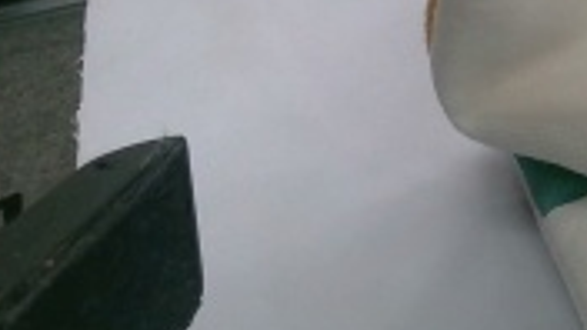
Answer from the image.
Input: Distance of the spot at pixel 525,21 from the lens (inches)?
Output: 5.0 inches.
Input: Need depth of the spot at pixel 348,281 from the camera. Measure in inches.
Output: 6.1 inches.
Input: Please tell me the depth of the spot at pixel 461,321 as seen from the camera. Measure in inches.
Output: 5.7 inches.
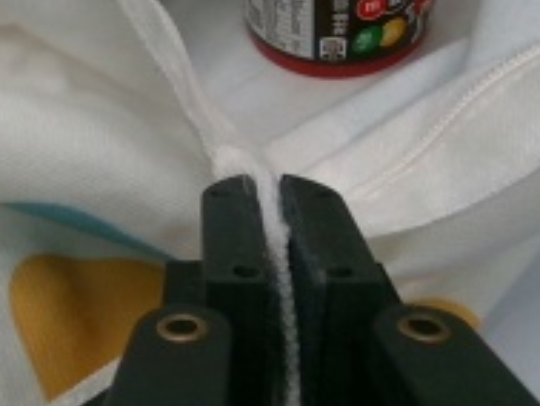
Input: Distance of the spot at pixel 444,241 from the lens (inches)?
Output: 4.6 inches.
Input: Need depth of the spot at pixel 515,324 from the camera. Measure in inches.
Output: 6.3 inches.
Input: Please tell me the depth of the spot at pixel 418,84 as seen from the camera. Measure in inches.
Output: 7.8 inches.
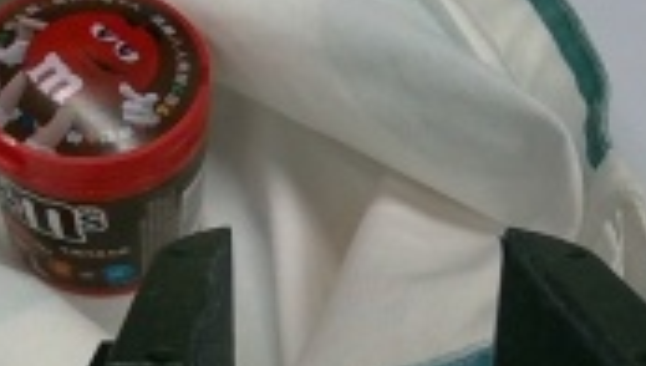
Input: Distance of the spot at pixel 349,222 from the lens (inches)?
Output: 10.6 inches.
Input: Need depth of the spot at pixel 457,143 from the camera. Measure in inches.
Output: 9.6 inches.
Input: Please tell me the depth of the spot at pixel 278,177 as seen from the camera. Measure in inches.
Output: 10.9 inches.
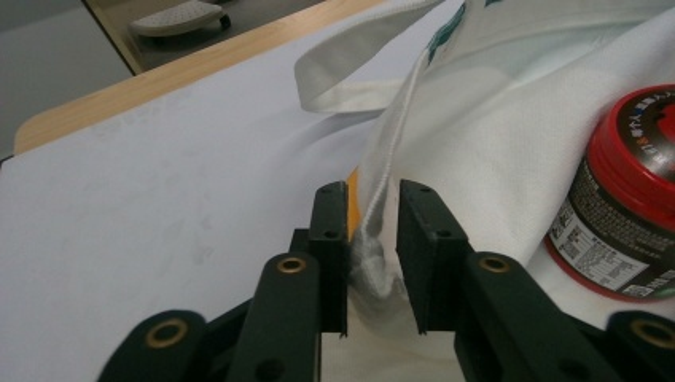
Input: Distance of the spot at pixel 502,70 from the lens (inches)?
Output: 8.1 inches.
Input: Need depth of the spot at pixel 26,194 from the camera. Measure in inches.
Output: 14.1 inches.
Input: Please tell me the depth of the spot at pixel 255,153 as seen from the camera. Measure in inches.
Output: 12.4 inches.
